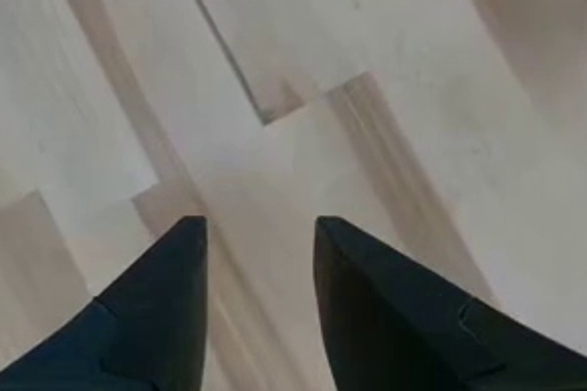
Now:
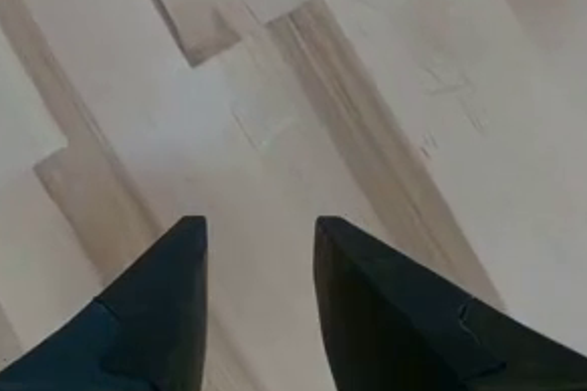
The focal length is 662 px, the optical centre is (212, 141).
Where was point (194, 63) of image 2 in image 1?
[265, 122]
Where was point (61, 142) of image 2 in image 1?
[154, 179]
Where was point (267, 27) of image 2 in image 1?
[325, 96]
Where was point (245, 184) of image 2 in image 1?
[302, 222]
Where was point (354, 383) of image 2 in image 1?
on the gripper
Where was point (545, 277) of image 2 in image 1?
[545, 310]
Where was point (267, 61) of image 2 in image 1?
[324, 123]
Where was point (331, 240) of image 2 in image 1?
on the gripper
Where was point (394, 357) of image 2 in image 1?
on the gripper
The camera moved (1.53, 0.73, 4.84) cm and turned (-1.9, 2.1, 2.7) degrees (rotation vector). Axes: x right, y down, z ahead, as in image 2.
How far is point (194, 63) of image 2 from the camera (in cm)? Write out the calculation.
Match in image 1: (265, 122)
Lens distortion: small
With the camera's turn undone = (265, 122) rotated by (1.9, -2.1, -2.7) degrees = (239, 98)
Shift in x = 239 - 194 = 45 px
Pixels from centre = 239 - 212 = 27 px
Depth = (focal length × move right - pixels from centre × move ahead) / shift = (662 × 1.53 - 27 × 4.84) / 45 = (1012.86 - 130.68) / 45 = 882.18 / 45 = 19.6 cm
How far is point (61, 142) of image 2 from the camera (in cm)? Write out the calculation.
Match in image 1: (154, 179)
Lens distortion: small
With the camera's turn undone = (154, 179) rotated by (1.9, -2.1, -2.7) degrees = (131, 160)
Shift in x = 131 - 61 = 70 px
Pixels from centre = 131 - 212 = -81 px
Depth = (focal length × move right - pixels from centre × move ahead) / shift = (662 × 1.53 - (-81) × 4.84) / 70 = (1012.86 - (-392.04)) / 70 = 1404.9 / 70 = 20.1 cm
